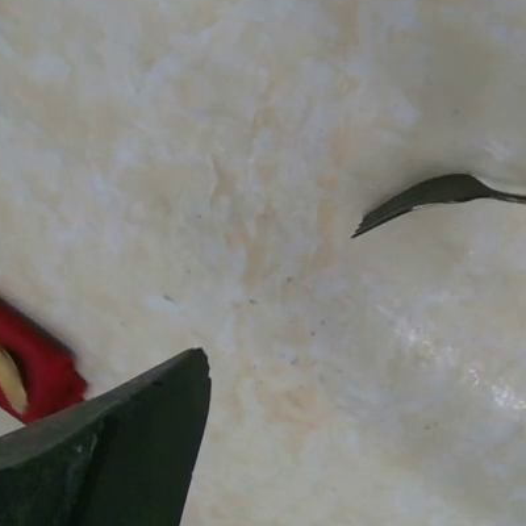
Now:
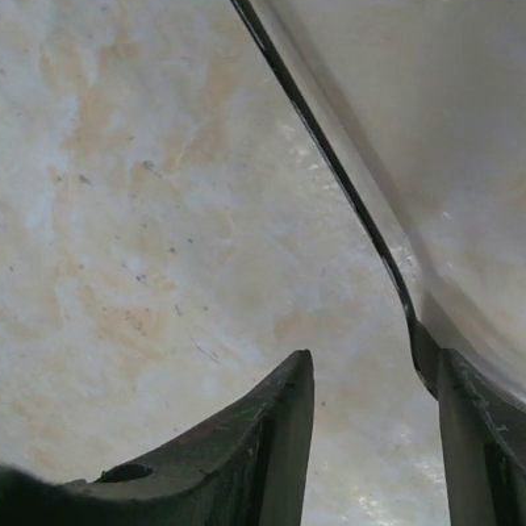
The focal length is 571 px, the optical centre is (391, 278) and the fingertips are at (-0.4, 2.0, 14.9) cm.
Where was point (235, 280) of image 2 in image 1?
[355, 342]
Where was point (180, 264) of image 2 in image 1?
[319, 342]
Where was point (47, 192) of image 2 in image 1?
[230, 318]
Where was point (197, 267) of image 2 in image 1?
[330, 340]
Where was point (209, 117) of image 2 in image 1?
[322, 236]
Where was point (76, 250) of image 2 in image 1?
[250, 355]
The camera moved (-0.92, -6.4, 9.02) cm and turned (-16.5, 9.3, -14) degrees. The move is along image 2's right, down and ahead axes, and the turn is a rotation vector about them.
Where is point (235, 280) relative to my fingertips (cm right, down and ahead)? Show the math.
In image 1: (355, 342)
Lens distortion: small
With the camera's turn undone = (355, 342) rotated by (16.5, -9.3, 14) degrees = (265, 154)
Disparity in y = 154 − 280 = -126 px
Pixels from centre = 154 − 278 = -124 px
Depth = (focal length × move down − pixels from centre × move ahead) / disparity = (571 × (-6.4) − (-124) × 9.02) / (-126) = (-3654.4 − (-1118.48)) / (-126) = -2535.92 / (-126) = 20.1 cm
Right of the camera = (x − centre x) × depth / focal length = (235 − 391) × 20.1 / 571 = -5.5 cm
Down from the camera = (y − centre y) × depth / focal length = (280 − 278) × 20.1 / 571 = 0.1 cm
Offset = (right, down, depth) − fingertips = (-5.5, 0.1, 20.1) − (-0.4, 2.0, 14.9) = (-5.1, -1.9, 5.2) cm
Is that point where the fingertips would close? no
